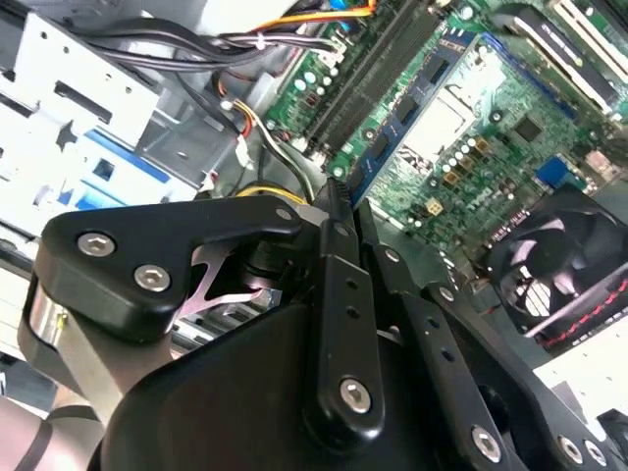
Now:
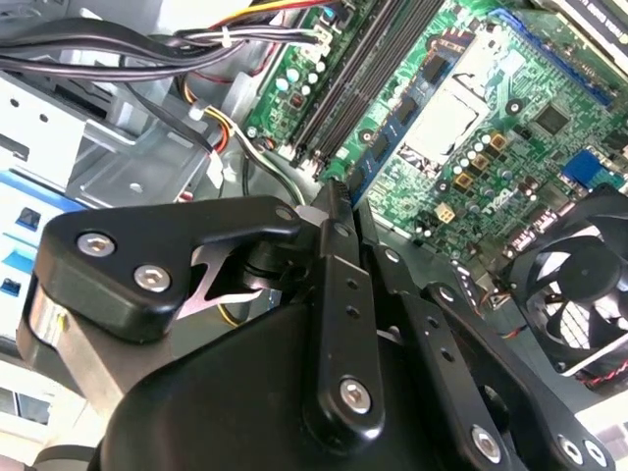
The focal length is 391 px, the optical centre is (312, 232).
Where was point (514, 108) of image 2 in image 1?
[496, 117]
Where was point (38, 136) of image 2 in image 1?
[122, 104]
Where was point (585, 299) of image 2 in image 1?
[545, 275]
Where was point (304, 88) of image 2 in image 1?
[319, 89]
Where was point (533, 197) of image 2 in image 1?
[510, 196]
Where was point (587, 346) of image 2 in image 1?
[545, 315]
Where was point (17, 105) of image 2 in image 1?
[110, 78]
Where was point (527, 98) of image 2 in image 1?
[507, 109]
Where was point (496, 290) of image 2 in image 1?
[476, 277]
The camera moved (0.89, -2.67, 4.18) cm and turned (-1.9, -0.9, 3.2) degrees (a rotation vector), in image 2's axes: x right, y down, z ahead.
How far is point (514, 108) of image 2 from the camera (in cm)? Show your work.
Same point in image 1: (496, 117)
Lens distortion: small
Corrected for the turn = (496, 117) rotated by (1.9, 0.9, -3.2) degrees = (498, 91)
Parallax in y = 91 - 108 = -17 px
Pixels from centre = 91 - 232 = -141 px
Depth = (focal length * move down - pixels from centre * move ahead) / parallax = (391 * (-2.67) - (-141) * 4.18) / (-17) = (-1043.97 - (-589.38)) / (-17) = -454.59 / (-17) = 26.7 cm
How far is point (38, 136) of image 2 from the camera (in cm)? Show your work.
Same point in image 1: (122, 104)
Lens distortion: small
Corrected for the turn = (122, 104) rotated by (1.9, 0.9, -3.2) degrees = (120, 101)
Parallax in x = 120 - 38 = 82 px
Pixels from centre = 120 - 312 = -192 px
Depth = (focal length * move right - pixels from centre * move ahead) / parallax = (391 * 0.89 - (-192) * 4.18) / 82 = (347.99 - (-802.56)) / 82 = 1150.55 / 82 = 14.0 cm
